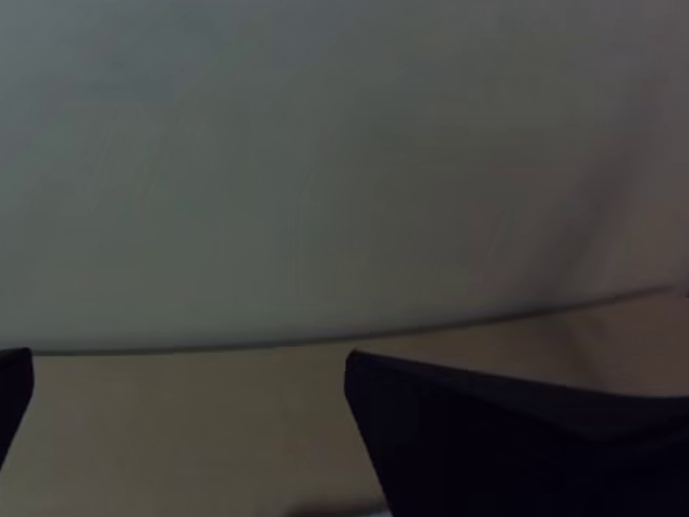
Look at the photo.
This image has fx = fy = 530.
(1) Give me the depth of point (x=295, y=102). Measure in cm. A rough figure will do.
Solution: It's about 46 cm away.
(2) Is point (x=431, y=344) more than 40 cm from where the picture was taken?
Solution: yes
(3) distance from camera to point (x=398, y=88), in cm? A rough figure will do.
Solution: The camera is 49 cm from point (x=398, y=88).
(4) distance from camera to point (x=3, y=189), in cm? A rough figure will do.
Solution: Around 41 cm.
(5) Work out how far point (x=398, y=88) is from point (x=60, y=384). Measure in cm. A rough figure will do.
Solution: Somewhere around 46 cm.
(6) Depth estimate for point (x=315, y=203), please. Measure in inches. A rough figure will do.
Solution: 21 in from the camera.
